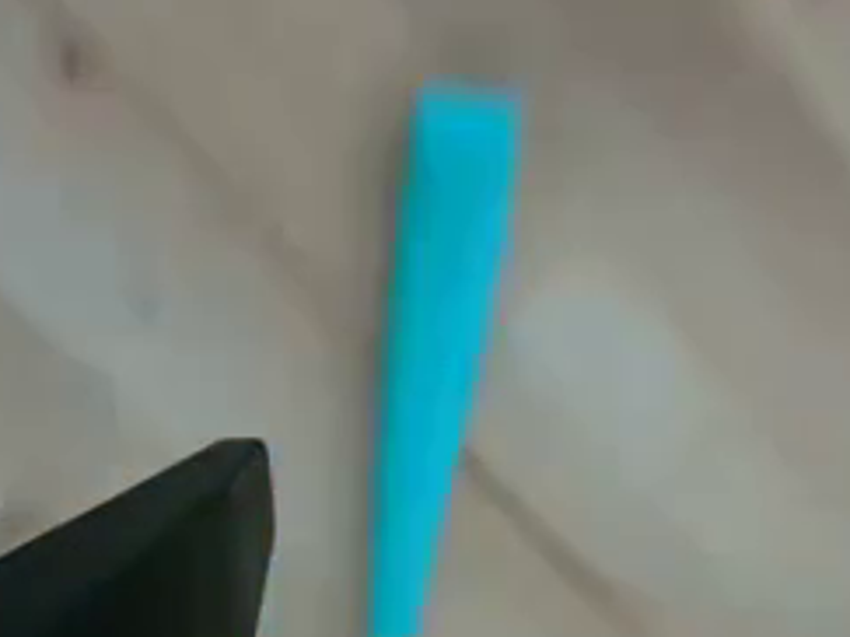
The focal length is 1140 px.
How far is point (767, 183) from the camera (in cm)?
21.0
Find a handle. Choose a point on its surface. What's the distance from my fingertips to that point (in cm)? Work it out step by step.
Where the fingertips would meet: at (668, 500), depth ≈ 10.9 cm
Handle: at (449, 243), depth ≈ 19.9 cm
Ahead = object depth - fingertip depth = 19.9 - 10.9 = 9.0 cm
Right of the fingertips ≈ -2.9 cm
Down from the fingertips ≈ -3.0 cm
Straight-line distance = √(ahead² + right² + down²) = √(9.0² + (-2.9)² + (-3.0)²) = 9.9 cm
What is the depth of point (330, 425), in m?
0.224
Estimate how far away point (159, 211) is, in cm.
20.7
